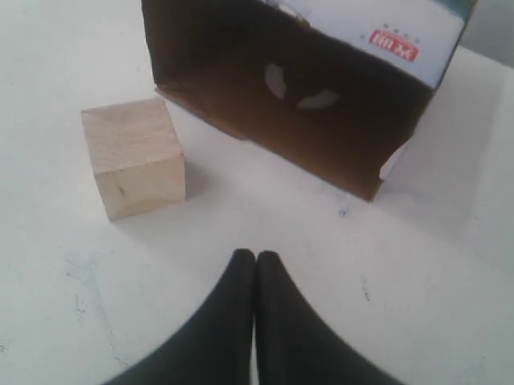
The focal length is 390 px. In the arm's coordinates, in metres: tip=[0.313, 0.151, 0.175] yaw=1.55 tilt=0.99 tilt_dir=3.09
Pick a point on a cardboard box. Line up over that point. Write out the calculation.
Cardboard box: at (327, 82)
Spot straight below the gripper: (232, 380)
Offset right in the picture ~ 0.088 m
Offset up in the picture ~ 0.289 m
Picture right, in the arm's axes = (cos(yaw), sin(yaw)) = (cos(1.55), sin(1.55)) = (0.021, 1.000)
Picture up, in the arm's axes = (-sin(yaw), cos(yaw)) = (-1.000, 0.021)
Move = offset right * picture right + offset up * picture up = 0.088 * (0.021, 1.000) + 0.289 * (-1.000, 0.021) = (-0.287, 0.094) m
Goal = tip + move = (0.313, 0.151) + (-0.287, 0.094) = (0.026, 0.245) m
Distance to move = sqrt((-0.287)**2 + 0.094**2) = 0.302 m
Lined up before the move (within 0.02 m)? 0.302 >= 0.02, so no
